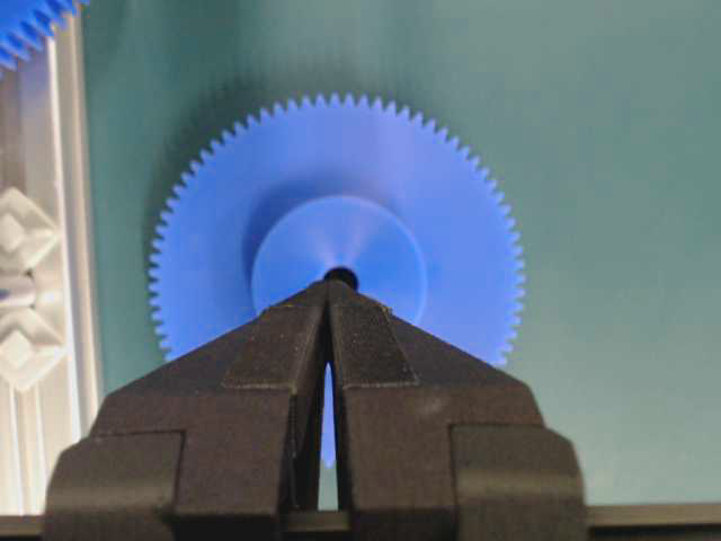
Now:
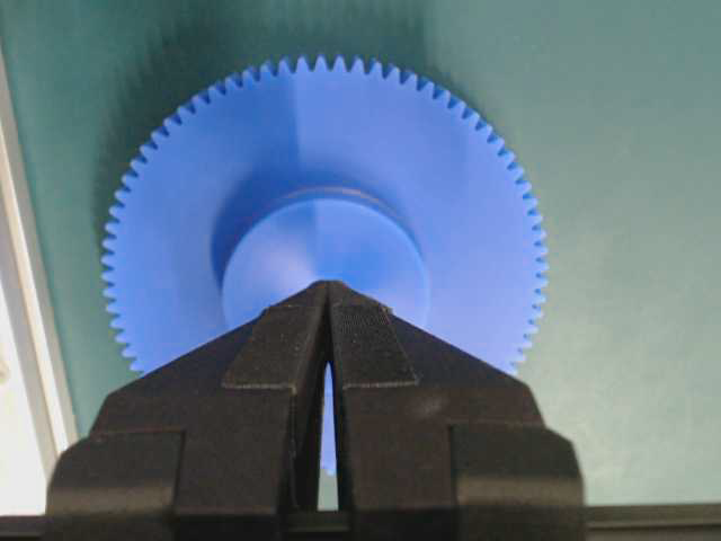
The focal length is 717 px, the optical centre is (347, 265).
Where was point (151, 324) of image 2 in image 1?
[189, 318]
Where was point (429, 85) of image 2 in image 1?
[419, 115]
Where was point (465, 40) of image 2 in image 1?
[444, 90]
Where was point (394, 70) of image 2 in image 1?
[392, 104]
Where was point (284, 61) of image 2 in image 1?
[306, 98]
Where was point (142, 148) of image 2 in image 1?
[191, 167]
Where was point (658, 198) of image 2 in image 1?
[607, 216]
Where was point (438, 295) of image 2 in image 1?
[434, 290]
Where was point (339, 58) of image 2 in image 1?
[349, 95]
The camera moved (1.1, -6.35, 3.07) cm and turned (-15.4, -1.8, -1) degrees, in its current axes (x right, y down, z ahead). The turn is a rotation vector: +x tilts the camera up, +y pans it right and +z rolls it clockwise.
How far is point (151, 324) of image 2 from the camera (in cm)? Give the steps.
In image 1: (189, 318)
Lens distortion: small
With the camera's turn undone = (189, 318) rotated by (15.4, 1.8, 1) degrees = (211, 121)
Shift in y = 121 - 324 = -203 px
Pixels from centre = 121 - 265 = -144 px
Depth = (focal length · move down - pixels from centre · move ahead) / shift = (717 · (-6.35) - (-144) · 3.07) / (-203) = (-4552.95 - (-442.08)) / (-203) = -4110.87 / (-203) = 20.3 cm
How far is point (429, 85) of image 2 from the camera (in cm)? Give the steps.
In image 1: (419, 115)
Lens distortion: small
With the camera's turn undone = (419, 115) rotated by (15.4, 1.8, 1) degrees = (455, -103)
Shift in y = -103 - 85 = -188 px
Pixels from centre = -103 - 265 = -368 px
Depth = (focal length · move down - pixels from centre · move ahead) / shift = (717 · (-6.35) - (-368) · 3.07) / (-188) = (-4552.95 - (-1129.76)) / (-188) = -3423.19 / (-188) = 18.2 cm
